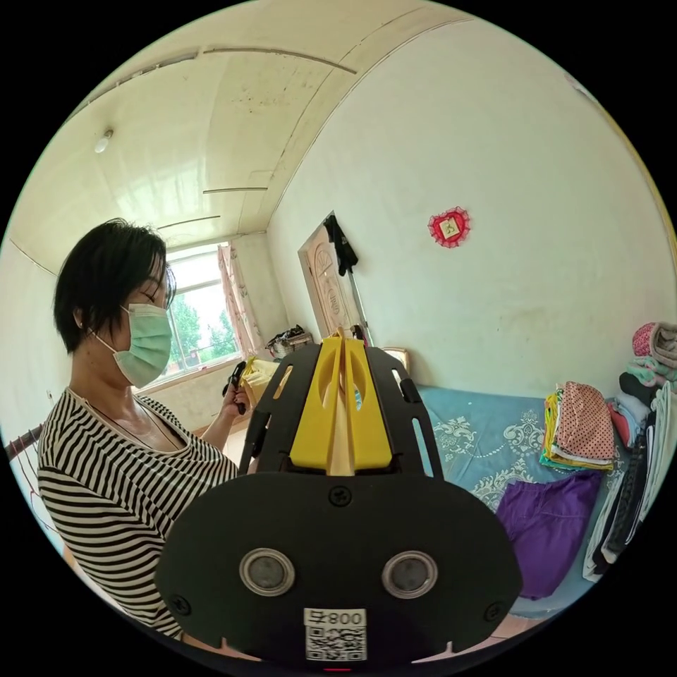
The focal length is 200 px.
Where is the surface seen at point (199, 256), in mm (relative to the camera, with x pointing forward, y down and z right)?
(3235, -1844, -2911)

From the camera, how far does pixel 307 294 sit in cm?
293.9

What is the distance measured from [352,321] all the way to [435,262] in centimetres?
117.2

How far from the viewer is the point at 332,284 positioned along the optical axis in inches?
95.93

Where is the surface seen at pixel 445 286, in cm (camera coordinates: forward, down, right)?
(126.5, -42.2, 76.5)

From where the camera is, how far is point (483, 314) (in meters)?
1.093

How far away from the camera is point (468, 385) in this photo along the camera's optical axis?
1.304 meters

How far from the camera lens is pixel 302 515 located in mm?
40

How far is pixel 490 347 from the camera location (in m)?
1.100

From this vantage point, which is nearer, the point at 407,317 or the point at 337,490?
the point at 337,490

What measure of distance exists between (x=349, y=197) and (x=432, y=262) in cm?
113.8

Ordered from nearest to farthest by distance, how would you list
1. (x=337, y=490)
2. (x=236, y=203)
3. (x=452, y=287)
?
(x=337, y=490)
(x=452, y=287)
(x=236, y=203)

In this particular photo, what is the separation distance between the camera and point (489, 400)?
3.554 ft

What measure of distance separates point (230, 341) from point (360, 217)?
3.082m

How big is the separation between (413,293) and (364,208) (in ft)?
3.107

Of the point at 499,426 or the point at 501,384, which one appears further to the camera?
the point at 501,384

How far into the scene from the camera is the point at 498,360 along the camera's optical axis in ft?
3.513

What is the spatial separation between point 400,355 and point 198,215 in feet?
11.873

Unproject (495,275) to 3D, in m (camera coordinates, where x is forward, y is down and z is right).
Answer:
(0.954, -0.435, 0.974)

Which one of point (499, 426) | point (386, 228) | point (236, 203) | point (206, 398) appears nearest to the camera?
point (499, 426)

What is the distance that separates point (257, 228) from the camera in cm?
344.4

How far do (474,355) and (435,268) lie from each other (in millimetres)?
691

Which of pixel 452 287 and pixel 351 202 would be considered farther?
pixel 351 202
